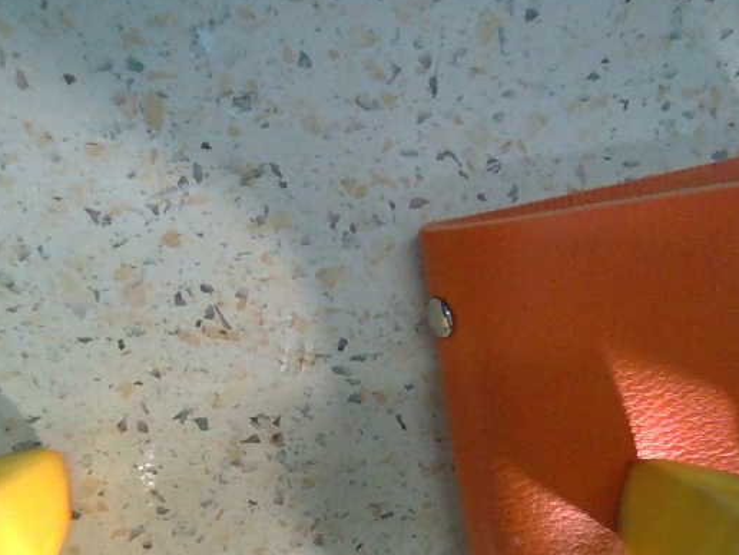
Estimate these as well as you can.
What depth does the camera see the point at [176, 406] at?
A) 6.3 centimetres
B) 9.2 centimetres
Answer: B) 9.2 centimetres
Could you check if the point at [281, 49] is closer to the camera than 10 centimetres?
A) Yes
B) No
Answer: A) Yes
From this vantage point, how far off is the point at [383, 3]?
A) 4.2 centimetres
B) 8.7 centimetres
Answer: B) 8.7 centimetres
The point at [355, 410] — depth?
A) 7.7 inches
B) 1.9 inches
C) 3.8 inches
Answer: C) 3.8 inches
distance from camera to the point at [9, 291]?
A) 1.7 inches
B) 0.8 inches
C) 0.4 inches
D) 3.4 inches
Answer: D) 3.4 inches
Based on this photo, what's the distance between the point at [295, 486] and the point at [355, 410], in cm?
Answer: 1.7 centimetres
